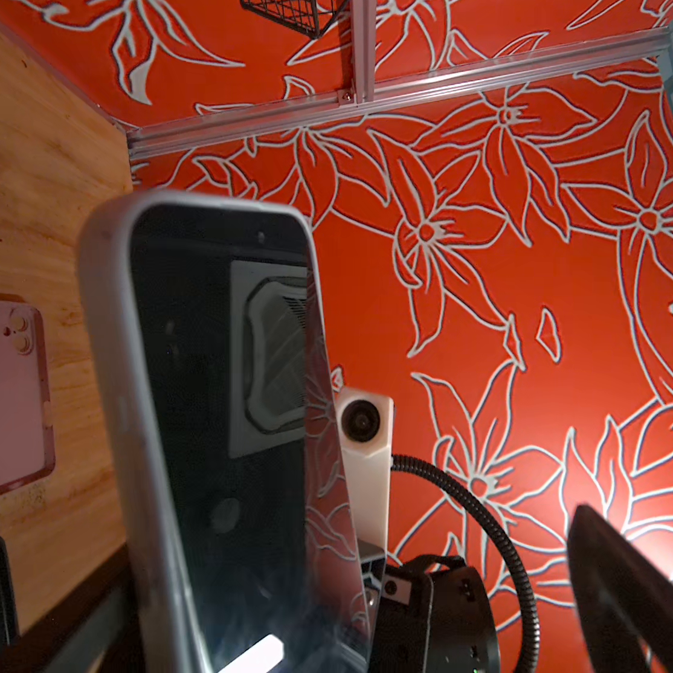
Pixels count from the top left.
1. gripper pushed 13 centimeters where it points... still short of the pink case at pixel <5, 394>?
yes
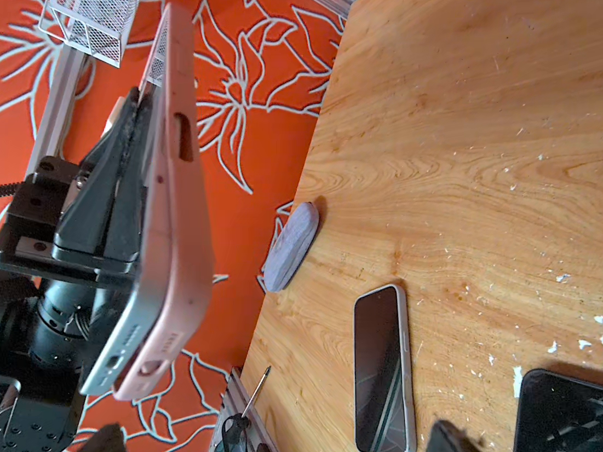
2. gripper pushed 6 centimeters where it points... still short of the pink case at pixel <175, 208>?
no
